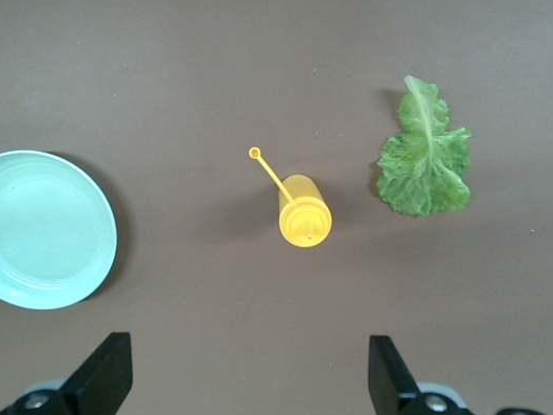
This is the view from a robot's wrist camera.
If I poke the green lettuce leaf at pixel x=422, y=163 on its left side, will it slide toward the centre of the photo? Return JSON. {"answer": "no"}
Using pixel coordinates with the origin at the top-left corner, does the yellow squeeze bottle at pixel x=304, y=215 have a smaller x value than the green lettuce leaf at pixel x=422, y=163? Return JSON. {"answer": "yes"}
